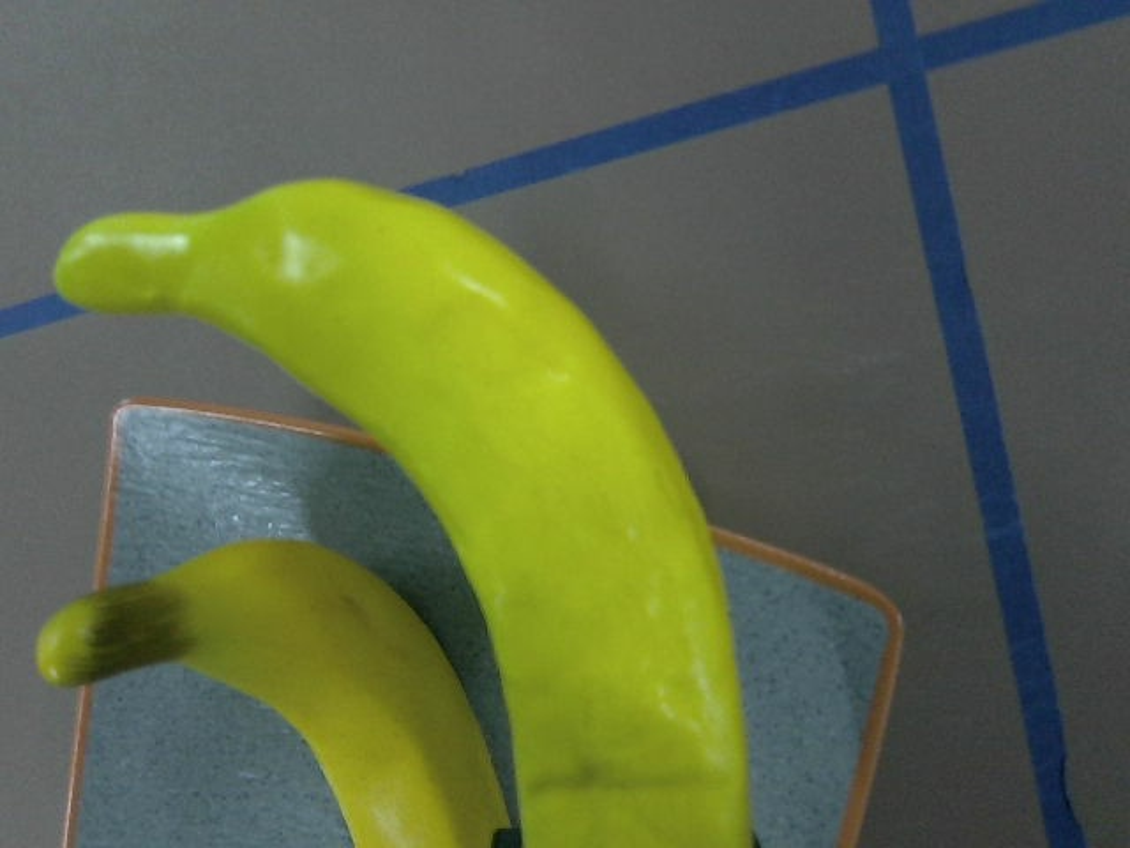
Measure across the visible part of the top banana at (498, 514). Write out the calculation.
Actual size ≈ 12.2 cm
Endpoints: (237, 203), (749, 811)
Size in the image = √((749 − 237)² + (811 − 203)²) = 795 px
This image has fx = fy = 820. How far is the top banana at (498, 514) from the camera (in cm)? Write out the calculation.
Distance = focal length × actual size ÷ size in the image = 820 × 12.2 ÷ 795 = 12.6 cm
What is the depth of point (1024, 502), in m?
0.234
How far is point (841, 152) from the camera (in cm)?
23.6
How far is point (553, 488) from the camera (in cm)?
11.5
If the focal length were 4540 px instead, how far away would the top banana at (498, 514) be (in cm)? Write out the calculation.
Distance = focal length × actual size ÷ size in the image = 4540 × 12.2 ÷ 795 = 69.7 cm
